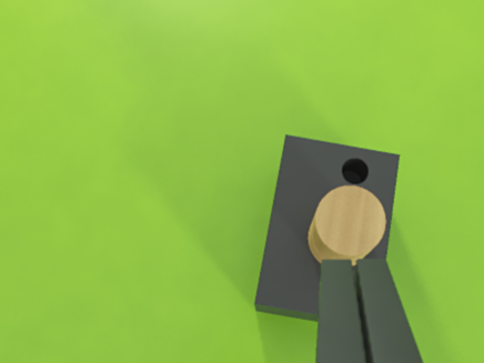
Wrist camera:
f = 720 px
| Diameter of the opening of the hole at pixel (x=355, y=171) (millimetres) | 13 |
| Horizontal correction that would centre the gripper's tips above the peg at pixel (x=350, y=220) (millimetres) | 40 |
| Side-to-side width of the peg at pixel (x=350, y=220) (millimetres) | 27 |
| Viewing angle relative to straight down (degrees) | 13 |
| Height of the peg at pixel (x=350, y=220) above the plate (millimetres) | 47 |
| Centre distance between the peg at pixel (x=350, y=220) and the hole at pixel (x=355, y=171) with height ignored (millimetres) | 32 |
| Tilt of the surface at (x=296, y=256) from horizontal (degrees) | 0 |
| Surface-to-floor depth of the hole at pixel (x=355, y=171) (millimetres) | 25 |
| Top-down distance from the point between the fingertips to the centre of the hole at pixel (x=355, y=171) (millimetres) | 72 |
